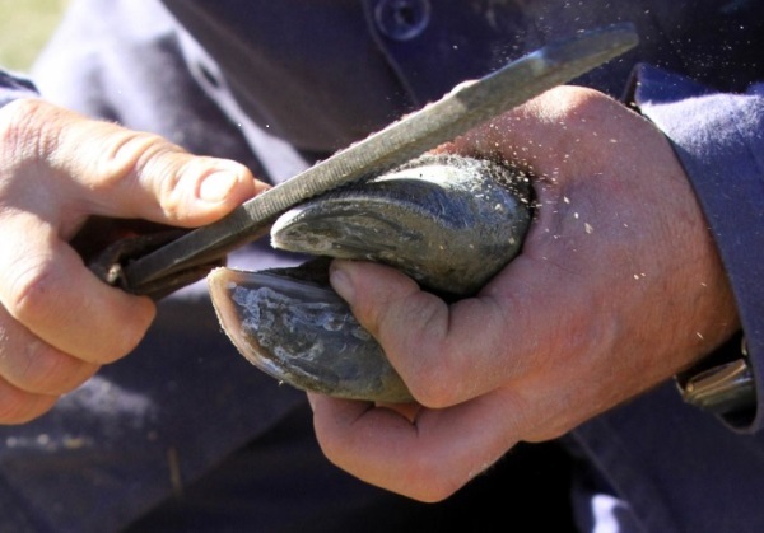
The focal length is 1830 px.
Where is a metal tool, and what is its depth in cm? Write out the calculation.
Location: (371, 158)
Endpoints: (115, 284), (630, 24)
Apparent size = √((630 - 115)² + (284 - 24)²) = 577 px
True size ≈ 20.0 cm
Depth = focal length · true size / apparent size = 1830 · 20.0 / 577 = 63.4 cm
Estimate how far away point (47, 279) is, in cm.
74.5
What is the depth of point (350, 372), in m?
0.682
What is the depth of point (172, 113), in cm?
94.0
